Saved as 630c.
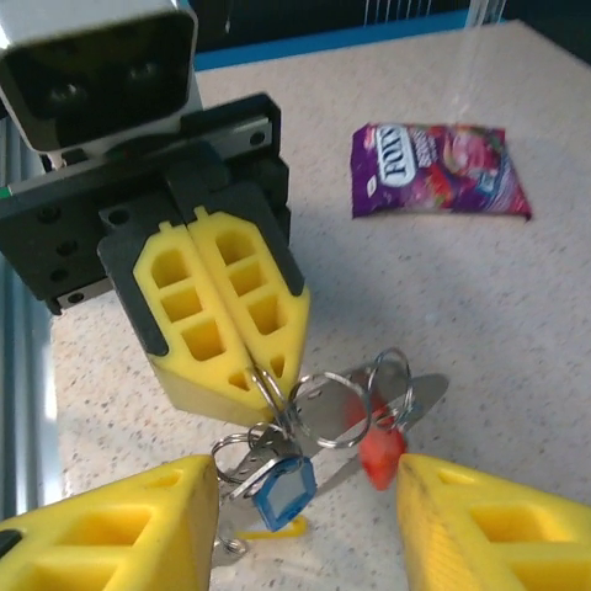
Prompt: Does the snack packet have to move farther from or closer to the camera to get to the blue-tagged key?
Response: closer

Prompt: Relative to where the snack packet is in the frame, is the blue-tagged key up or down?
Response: down

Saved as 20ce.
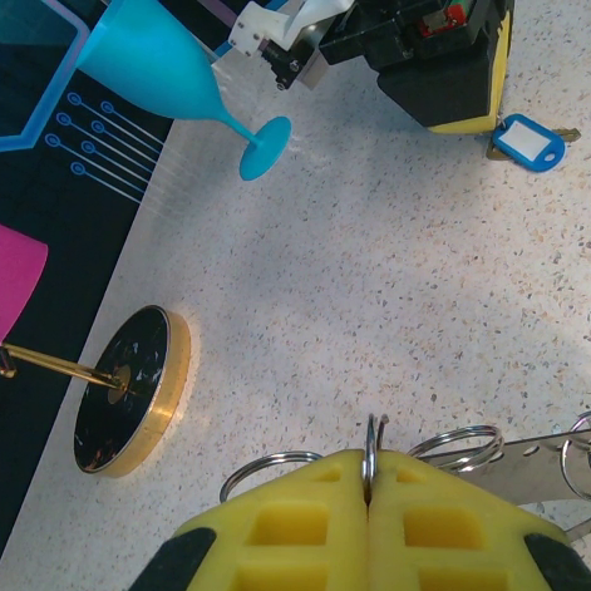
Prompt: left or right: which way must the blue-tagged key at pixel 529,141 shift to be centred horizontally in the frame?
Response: left

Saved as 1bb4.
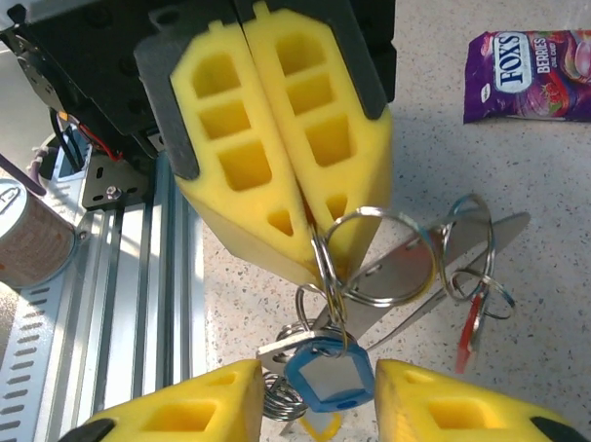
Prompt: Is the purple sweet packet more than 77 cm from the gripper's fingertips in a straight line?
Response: no

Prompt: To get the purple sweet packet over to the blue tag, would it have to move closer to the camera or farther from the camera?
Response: closer

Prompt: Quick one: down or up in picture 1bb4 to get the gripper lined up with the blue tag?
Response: down

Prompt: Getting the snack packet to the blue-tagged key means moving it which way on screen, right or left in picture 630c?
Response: left

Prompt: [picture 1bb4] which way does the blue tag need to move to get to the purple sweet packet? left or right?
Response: right

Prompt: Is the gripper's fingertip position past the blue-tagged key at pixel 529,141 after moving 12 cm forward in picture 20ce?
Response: no

